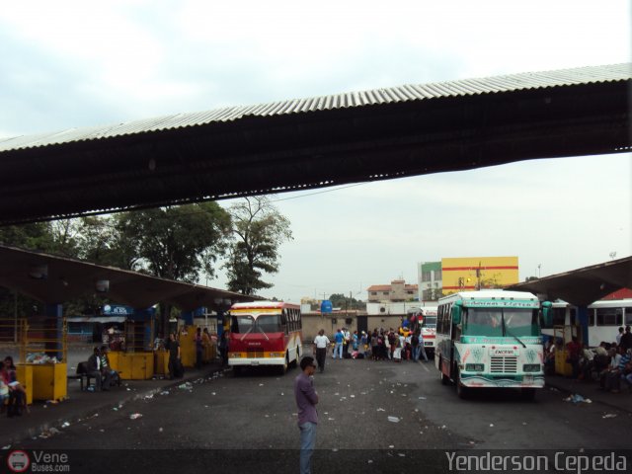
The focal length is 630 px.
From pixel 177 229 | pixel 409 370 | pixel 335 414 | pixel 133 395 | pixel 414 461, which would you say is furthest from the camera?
pixel 177 229

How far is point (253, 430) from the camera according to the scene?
12.0m

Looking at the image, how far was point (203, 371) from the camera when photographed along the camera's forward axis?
26.1 meters

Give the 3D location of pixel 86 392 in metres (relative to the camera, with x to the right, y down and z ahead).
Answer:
(-6.61, 4.48, 18.02)

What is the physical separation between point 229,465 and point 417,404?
7.56 meters

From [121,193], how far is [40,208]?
1.72 m

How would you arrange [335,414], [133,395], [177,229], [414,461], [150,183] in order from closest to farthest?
1. [414,461]
2. [150,183]
3. [335,414]
4. [133,395]
5. [177,229]

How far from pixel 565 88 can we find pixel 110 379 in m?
15.6

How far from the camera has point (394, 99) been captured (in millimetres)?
8594

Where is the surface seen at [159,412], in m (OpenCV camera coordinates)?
(-3.66, 4.10, 14.63)

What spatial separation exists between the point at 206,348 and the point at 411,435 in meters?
21.3

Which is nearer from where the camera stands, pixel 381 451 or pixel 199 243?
pixel 381 451

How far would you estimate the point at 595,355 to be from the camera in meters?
19.7

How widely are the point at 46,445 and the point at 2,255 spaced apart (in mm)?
4775

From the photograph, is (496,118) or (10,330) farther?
(10,330)

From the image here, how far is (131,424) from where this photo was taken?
12875mm

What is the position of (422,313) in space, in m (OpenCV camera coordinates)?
(6.18, 4.46, 36.44)

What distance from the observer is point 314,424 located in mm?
8047

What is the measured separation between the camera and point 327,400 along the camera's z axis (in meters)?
16.4

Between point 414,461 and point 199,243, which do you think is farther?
point 199,243

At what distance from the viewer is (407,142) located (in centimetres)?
991

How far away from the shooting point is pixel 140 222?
4678 cm

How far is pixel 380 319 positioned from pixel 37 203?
147 ft
